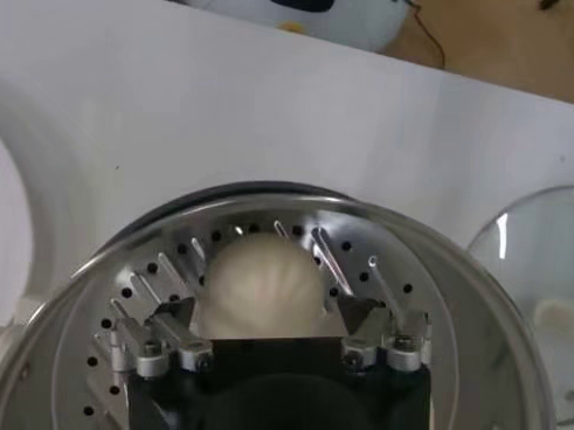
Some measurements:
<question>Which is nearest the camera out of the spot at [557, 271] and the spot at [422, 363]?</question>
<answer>spot at [422, 363]</answer>
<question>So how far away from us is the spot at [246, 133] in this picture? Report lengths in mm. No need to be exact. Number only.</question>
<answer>379</answer>
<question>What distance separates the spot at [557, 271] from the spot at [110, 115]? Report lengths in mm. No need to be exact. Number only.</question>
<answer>513</answer>
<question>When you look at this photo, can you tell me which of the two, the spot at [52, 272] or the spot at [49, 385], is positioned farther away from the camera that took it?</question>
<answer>spot at [52, 272]</answer>
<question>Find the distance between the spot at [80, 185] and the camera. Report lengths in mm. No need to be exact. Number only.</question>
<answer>358</answer>
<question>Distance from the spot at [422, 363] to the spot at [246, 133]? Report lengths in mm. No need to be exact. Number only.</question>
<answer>281</answer>
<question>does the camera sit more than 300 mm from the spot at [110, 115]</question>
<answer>yes</answer>
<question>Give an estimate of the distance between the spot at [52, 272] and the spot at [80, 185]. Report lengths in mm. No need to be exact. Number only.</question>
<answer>93</answer>
